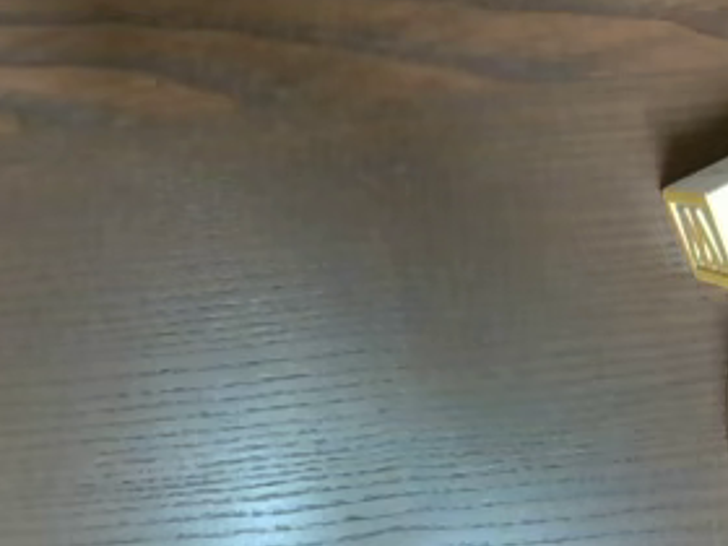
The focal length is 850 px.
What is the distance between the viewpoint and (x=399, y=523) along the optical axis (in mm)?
262

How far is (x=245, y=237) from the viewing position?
0.248 meters

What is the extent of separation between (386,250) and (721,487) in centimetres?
13.6

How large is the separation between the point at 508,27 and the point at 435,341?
0.095 m

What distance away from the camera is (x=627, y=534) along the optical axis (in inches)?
10.53

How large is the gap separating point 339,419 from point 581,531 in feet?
0.287

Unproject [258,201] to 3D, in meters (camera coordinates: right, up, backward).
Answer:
(-0.030, 0.020, -0.247)

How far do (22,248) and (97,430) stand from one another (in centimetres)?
5.7

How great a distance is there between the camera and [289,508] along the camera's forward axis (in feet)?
0.849

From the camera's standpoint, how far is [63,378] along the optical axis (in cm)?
25.0

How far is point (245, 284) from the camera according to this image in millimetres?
250

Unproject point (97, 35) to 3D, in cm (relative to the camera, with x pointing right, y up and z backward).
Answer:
(-7.3, 6.5, -23.9)

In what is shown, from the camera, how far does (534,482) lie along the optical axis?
0.863 ft

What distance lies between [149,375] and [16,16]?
105 millimetres

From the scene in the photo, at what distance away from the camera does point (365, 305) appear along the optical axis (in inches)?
9.95

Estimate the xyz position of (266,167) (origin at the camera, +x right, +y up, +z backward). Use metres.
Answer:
(-0.027, 0.030, -0.246)

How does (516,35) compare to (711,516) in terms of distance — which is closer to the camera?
(516,35)

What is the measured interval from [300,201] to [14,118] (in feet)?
0.267

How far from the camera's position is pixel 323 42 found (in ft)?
0.797
